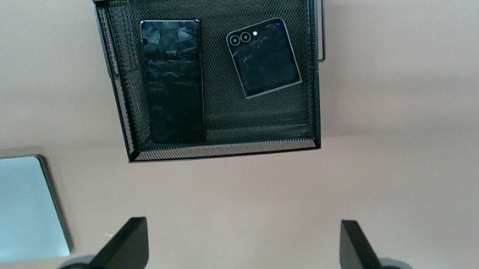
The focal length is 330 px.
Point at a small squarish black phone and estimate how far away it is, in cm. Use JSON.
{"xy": [264, 57], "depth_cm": 41.5}
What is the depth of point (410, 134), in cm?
57.1
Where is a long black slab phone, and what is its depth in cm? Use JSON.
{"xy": [172, 81], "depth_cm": 40.5}
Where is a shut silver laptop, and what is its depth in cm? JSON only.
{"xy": [25, 204], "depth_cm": 60.1}
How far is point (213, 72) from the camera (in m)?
0.427
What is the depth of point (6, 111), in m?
0.554
